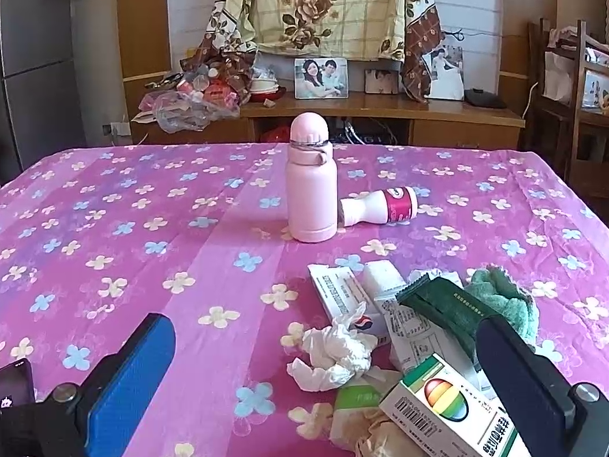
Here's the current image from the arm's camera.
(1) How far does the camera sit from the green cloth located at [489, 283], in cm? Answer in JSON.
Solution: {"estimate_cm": 34.2}
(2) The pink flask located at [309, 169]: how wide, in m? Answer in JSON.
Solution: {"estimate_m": 0.064}
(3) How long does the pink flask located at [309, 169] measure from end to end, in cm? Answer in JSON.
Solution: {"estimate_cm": 17.0}
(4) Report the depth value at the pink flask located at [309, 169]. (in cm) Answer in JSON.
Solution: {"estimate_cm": 43.3}
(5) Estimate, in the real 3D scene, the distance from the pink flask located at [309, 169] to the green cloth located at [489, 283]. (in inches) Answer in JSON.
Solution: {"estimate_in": 9.8}
